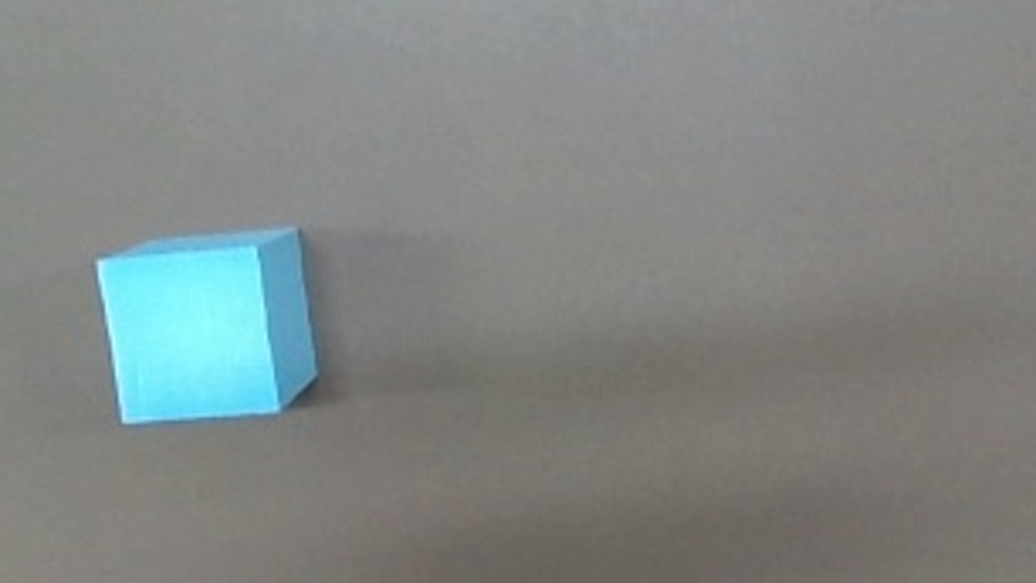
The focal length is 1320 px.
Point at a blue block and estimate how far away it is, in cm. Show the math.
Pixel: (204, 313)
Edge pixels: (110, 341), (305, 314)
Size in the image = √((305 − 110)² + (341 − 314)²) = 197 px
Actual size ≈ 7.2 cm
Distance from the camera = focal length × actual size ÷ size in the image = 1320 × 7.2 ÷ 197 = 48.2 cm
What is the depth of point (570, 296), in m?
0.524
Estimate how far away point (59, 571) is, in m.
0.556
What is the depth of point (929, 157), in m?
0.509
